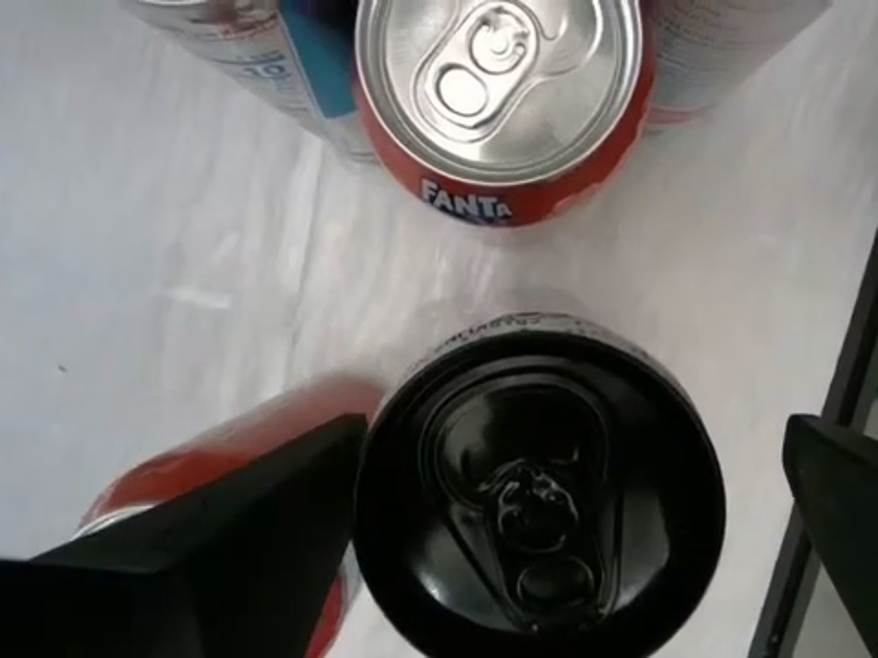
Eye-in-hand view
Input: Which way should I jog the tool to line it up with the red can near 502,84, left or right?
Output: left
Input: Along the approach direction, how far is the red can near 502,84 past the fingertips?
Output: 0.021 m
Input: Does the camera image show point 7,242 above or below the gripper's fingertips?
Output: above
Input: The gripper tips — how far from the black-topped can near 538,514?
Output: 0.028 m
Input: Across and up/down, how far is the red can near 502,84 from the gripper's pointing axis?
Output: left by 0.013 m, up by 0.062 m
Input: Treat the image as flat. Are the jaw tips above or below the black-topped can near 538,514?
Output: above
